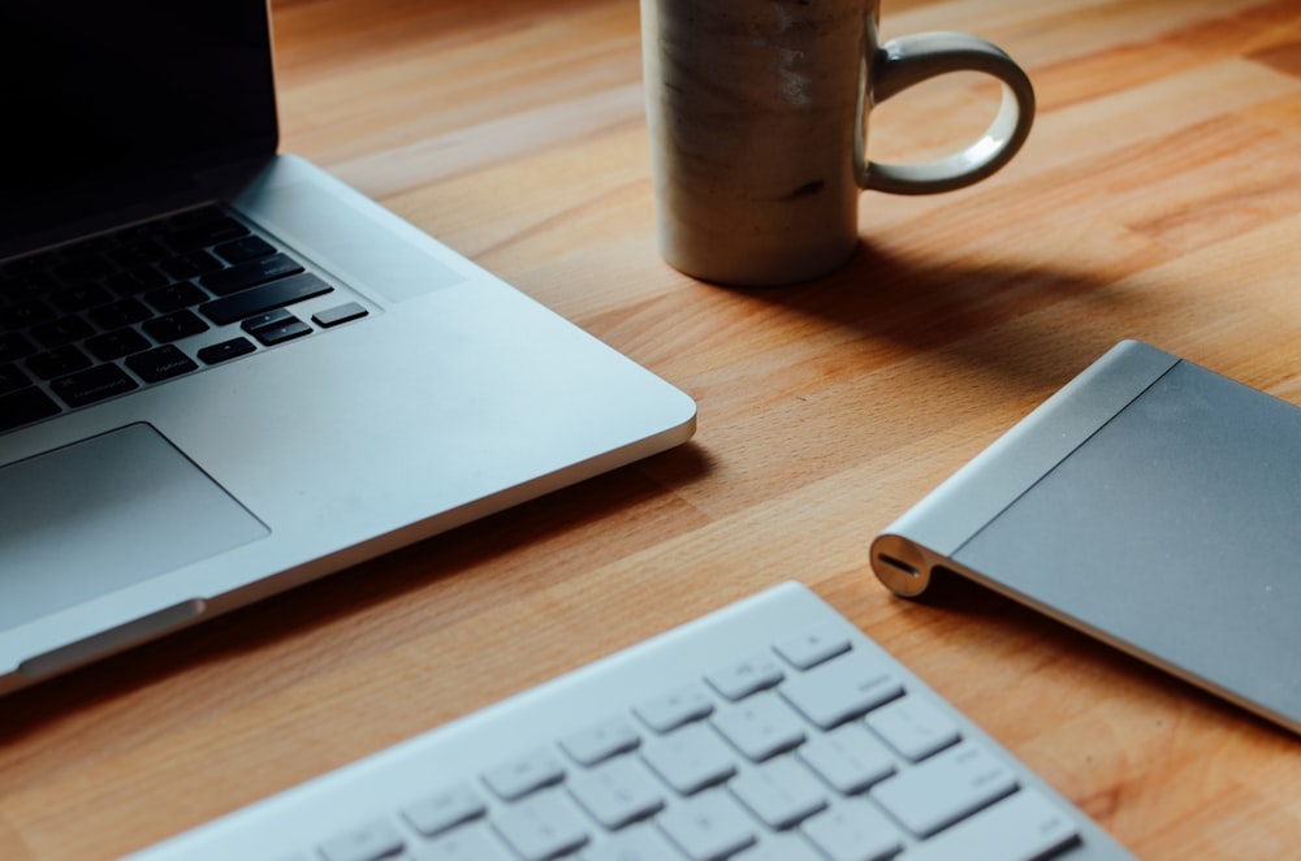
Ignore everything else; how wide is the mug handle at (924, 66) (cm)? 5.0 centimeters.
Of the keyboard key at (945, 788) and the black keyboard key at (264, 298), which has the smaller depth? The keyboard key.
